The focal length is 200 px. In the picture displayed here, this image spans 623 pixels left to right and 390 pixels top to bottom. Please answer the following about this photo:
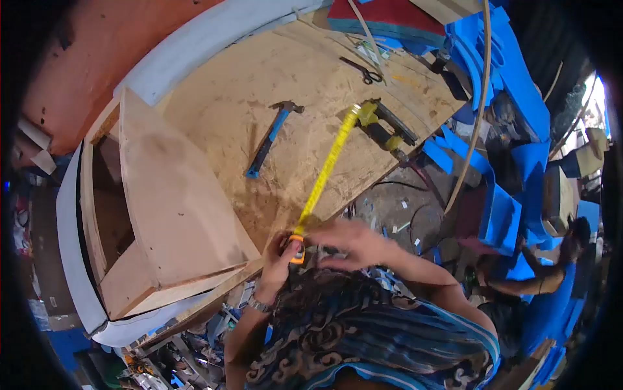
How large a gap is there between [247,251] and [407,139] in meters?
0.597

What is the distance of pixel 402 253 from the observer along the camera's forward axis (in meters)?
0.328

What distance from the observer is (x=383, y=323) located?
0.209 m

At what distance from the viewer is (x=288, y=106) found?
62.5 centimetres

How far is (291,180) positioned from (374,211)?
98.1 centimetres

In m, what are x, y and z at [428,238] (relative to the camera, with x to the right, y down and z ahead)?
(0.881, 0.345, 1.346)

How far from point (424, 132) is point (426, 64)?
38.6cm

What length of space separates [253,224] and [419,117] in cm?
65.6

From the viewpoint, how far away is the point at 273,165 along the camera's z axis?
23.23 inches

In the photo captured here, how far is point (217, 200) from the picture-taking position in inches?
19.00

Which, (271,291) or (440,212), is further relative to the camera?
(440,212)

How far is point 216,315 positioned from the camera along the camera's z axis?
1244 mm

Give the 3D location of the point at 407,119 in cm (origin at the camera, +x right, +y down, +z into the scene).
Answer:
(31.9, -25.7, 60.1)

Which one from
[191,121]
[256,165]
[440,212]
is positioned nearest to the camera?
[256,165]

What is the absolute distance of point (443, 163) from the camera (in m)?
1.391

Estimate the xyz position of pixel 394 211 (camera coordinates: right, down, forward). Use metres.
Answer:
(0.588, 0.127, 1.391)

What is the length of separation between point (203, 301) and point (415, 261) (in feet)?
2.003

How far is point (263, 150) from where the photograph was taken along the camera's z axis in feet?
1.916

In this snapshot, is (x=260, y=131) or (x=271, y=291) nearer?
(x=271, y=291)

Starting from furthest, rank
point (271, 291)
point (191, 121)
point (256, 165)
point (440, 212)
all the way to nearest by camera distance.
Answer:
point (440, 212)
point (191, 121)
point (256, 165)
point (271, 291)

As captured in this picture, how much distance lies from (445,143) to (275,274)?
1.702 meters

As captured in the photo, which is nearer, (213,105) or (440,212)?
(213,105)

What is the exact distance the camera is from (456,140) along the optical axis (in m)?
1.402
